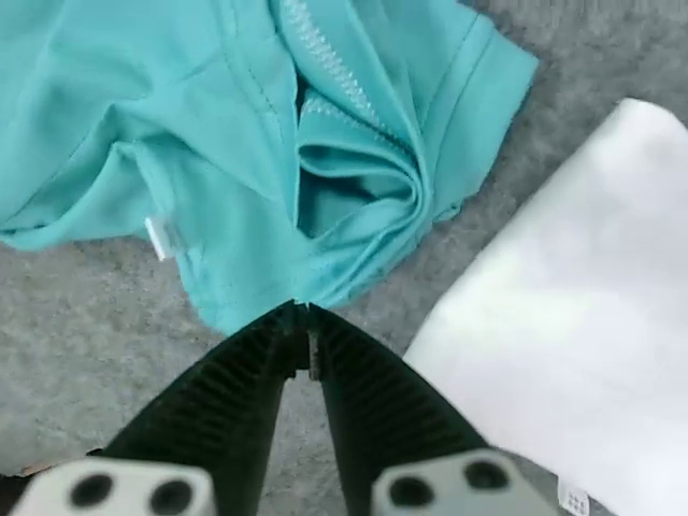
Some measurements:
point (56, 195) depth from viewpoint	7.1in
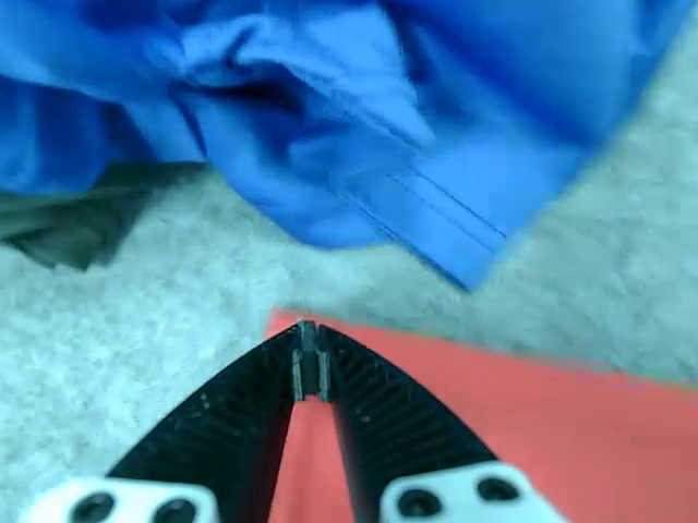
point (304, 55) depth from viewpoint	3.7in
